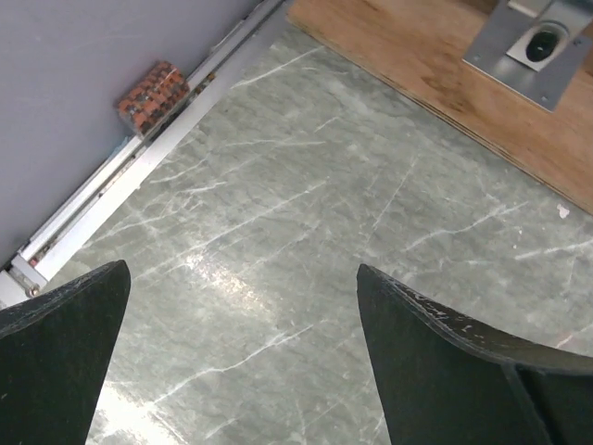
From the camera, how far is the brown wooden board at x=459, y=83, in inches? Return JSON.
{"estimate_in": 16.0}
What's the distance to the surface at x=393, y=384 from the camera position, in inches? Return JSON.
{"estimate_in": 4.4}
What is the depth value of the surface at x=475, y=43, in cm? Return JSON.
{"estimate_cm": 41.8}
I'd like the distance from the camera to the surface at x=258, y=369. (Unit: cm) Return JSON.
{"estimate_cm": 32.9}
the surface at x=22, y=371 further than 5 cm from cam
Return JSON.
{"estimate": true}
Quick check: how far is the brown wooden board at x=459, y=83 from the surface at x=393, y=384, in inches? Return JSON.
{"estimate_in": 14.6}
